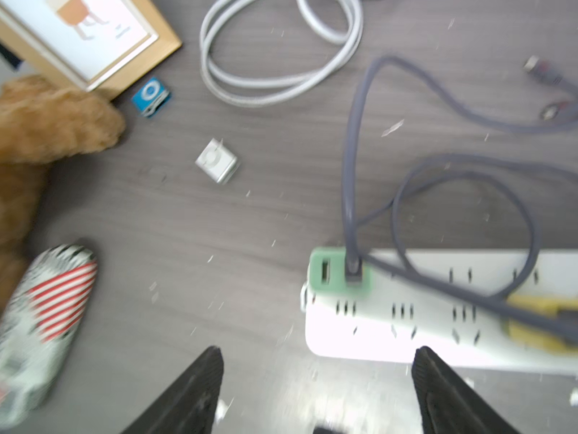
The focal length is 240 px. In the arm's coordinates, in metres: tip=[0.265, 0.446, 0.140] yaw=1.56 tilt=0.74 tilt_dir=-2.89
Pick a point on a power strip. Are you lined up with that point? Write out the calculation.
Power strip: at (363, 337)
Spot straight below the gripper: (351, 323)
Offset right in the picture ≈ 0.009 m
Offset up in the picture ≈ -0.009 m
Picture right, in the arm's axes = (cos(yaw), sin(yaw)) = (cos(1.56), sin(1.56)) = (0.011, 1.000)
Picture up, in the arm's axes = (-sin(yaw), cos(yaw)) = (-1.000, 0.011)
Move = offset right · picture right + offset up · picture up = 0.009 · (0.011, 1.000) + (-0.009) · (-1.000, 0.011) = (0.009, 0.009) m
Goal = tip + move = (0.265, 0.446) + (0.009, 0.009) = (0.274, 0.455) m
Distance to move = √(0.009² + 0.009²) = 0.013 m
Lined up (within 0.02 m)? 0.013 < 0.02, so yes
